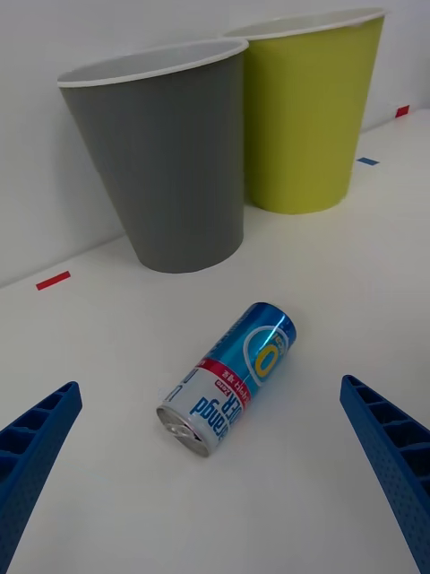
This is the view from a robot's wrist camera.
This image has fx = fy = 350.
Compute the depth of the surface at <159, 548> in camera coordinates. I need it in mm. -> 224 mm.
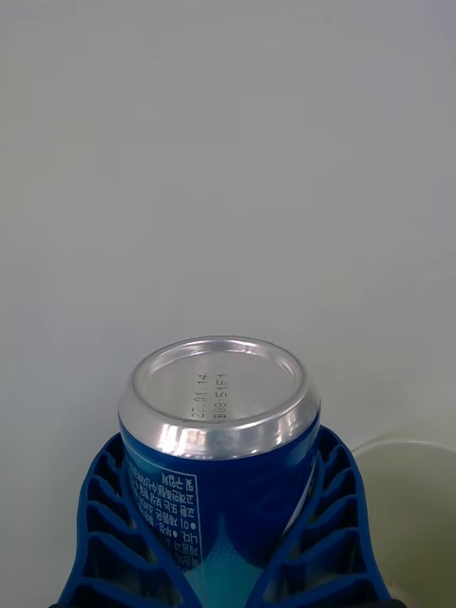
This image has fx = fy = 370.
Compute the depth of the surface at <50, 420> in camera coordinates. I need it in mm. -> 276 mm.
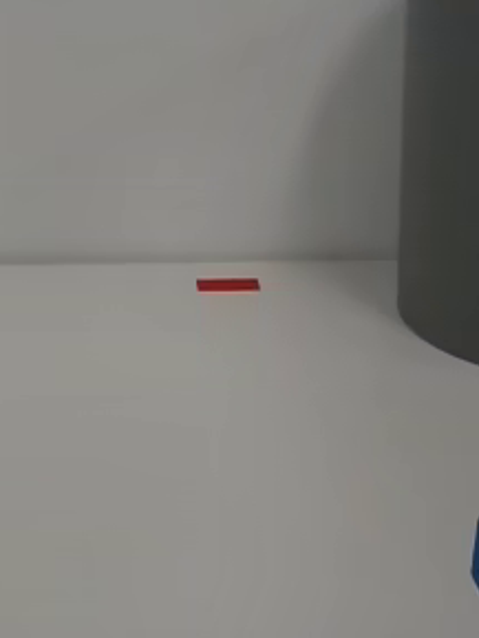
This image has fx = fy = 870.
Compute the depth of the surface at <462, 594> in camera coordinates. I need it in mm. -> 380 mm.
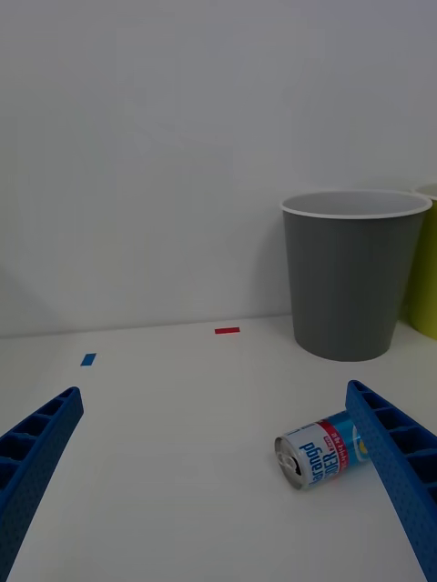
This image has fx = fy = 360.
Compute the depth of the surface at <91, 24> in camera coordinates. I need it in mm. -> 505 mm.
